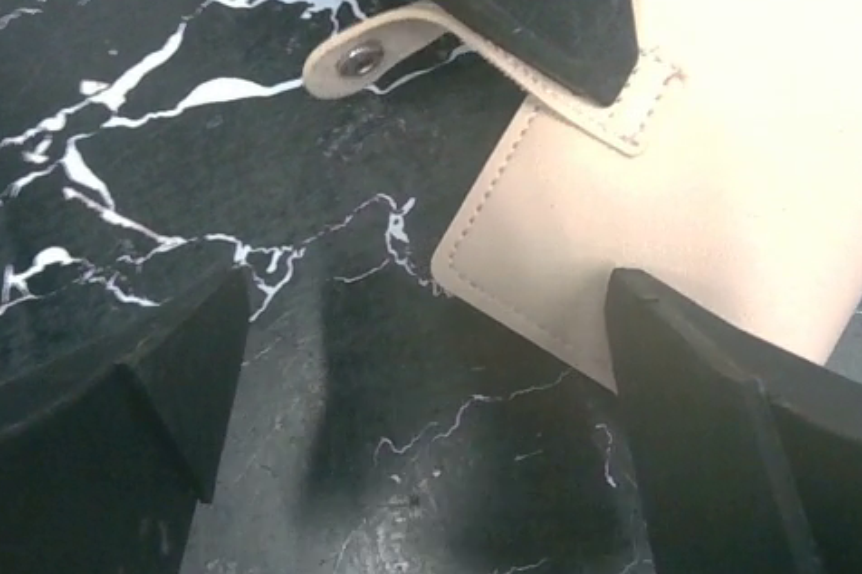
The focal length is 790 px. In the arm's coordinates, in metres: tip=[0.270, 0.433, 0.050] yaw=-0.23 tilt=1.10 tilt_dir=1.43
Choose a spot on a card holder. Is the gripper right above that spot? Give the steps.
Card holder: at (736, 183)
Spot straight below the gripper: (422, 290)
Gap right in the picture ≈ 0.066 m
Gap up in the picture ≈ 0.017 m
Picture right, in the arm's axes = (cos(yaw), sin(yaw)) = (cos(-0.23), sin(-0.23)) = (0.974, -0.228)
Picture up, in the arm's axes = (-sin(yaw), cos(yaw)) = (0.228, 0.974)
Move = gap right × picture right + gap up × picture up = 0.066 × (0.974, -0.228) + 0.017 × (0.228, 0.974) = (0.068, 0.002) m
New position = tip + move = (0.270, 0.433) + (0.068, 0.002) = (0.338, 0.435) m
Length of the move = √(0.068² + 0.002²) = 0.068 m
Lined up (within 0.02 m)? 0.068 ≥ 0.02, so no
